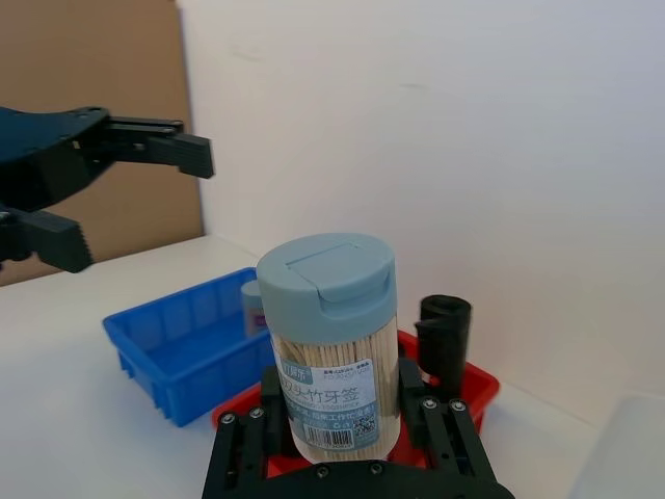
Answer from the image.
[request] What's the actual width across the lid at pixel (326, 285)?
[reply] around 4.3 cm
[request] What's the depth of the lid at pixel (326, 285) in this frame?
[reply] around 11.9 cm
